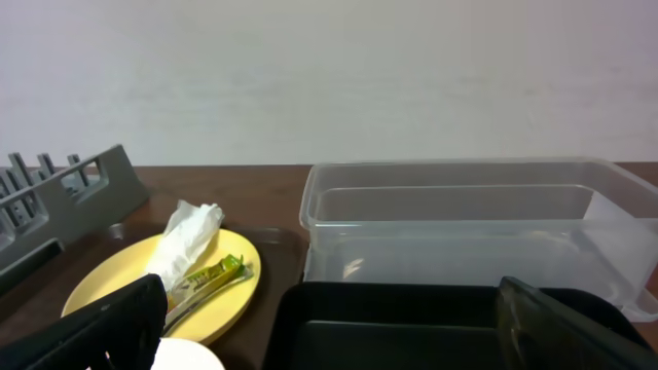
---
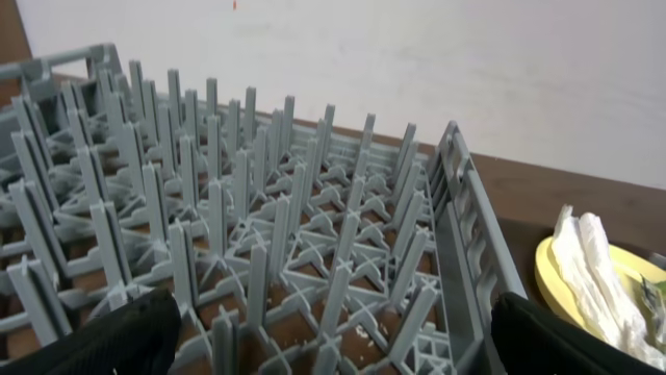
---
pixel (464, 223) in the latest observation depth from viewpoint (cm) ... 31.4
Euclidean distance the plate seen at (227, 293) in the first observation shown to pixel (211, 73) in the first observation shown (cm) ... 39.6
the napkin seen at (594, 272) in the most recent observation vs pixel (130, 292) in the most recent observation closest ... pixel (130, 292) in the most recent observation
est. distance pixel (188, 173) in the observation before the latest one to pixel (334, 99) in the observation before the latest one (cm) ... 30.6
